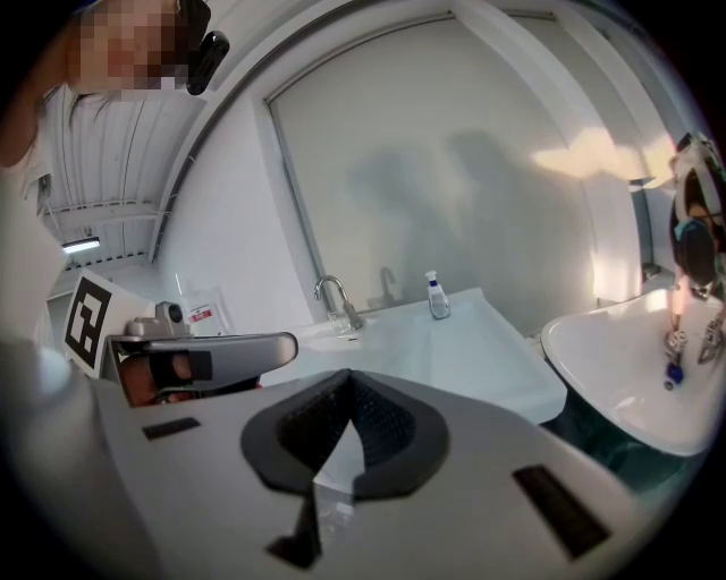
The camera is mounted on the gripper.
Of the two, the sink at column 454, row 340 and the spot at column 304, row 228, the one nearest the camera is the sink at column 454, row 340.
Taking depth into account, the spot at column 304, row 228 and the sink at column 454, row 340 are 843 mm apart.
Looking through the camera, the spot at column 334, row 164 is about 740 mm away.
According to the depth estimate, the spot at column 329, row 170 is 755 mm from the camera.
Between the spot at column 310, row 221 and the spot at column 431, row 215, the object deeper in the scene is the spot at column 310, row 221.
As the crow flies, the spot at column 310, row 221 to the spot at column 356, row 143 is 458 mm.
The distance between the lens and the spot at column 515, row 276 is 564 mm.
